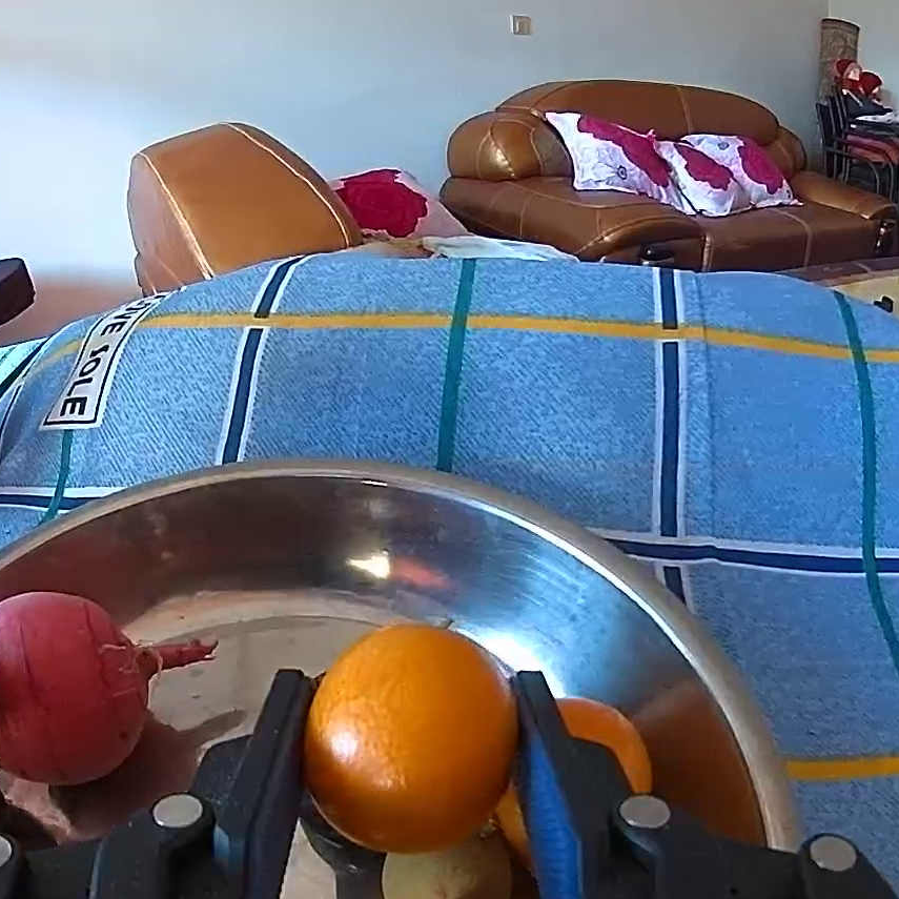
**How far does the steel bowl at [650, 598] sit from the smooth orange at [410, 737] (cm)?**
7.9 cm

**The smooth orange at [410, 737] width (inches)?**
1.3 in

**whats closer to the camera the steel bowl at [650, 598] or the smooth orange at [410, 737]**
the smooth orange

